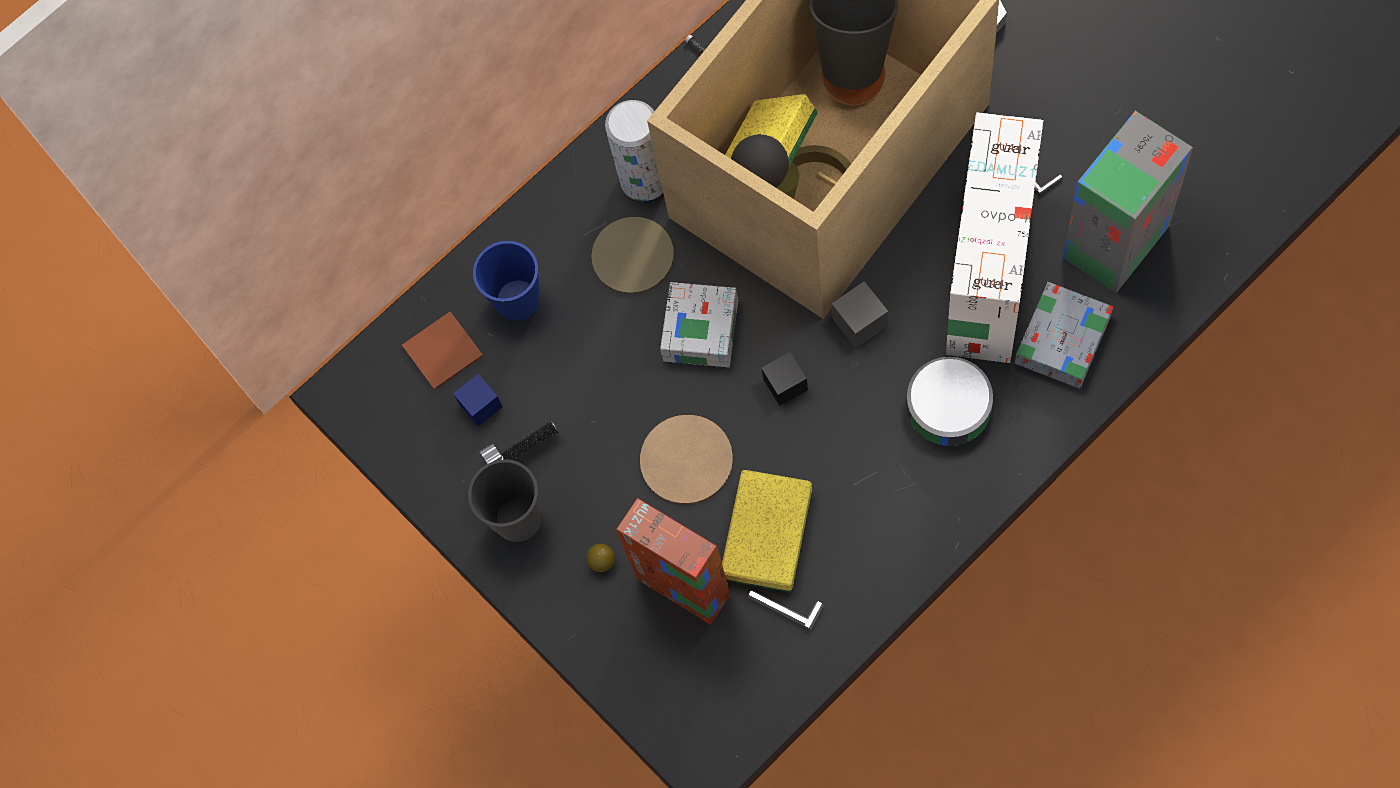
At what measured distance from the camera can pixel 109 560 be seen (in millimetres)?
2791

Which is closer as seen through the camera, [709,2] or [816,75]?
[816,75]

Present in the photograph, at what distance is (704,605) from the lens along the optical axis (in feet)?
6.517

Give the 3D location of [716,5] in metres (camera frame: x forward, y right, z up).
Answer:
(3.001, 0.024, 0.555)

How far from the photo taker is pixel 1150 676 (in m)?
2.624

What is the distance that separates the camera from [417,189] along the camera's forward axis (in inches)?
107.33

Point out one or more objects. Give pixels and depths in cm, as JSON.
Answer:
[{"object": "coaster", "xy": [686, 459], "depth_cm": 211.5}, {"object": "can", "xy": [949, 401], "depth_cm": 208.0}]

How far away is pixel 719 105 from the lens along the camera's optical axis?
6.920ft

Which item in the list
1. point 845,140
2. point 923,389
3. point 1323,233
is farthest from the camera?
point 1323,233

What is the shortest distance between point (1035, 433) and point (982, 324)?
13.5 cm

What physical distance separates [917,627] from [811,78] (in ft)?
2.545

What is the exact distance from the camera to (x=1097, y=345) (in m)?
2.106

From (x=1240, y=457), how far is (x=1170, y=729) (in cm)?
37.0

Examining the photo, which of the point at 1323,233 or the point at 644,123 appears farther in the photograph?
the point at 1323,233

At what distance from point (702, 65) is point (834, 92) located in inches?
8.85

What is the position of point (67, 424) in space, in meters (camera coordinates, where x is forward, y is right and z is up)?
(2.864, -0.862, -0.042)

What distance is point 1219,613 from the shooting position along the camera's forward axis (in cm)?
264.4

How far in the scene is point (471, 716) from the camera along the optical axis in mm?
2678
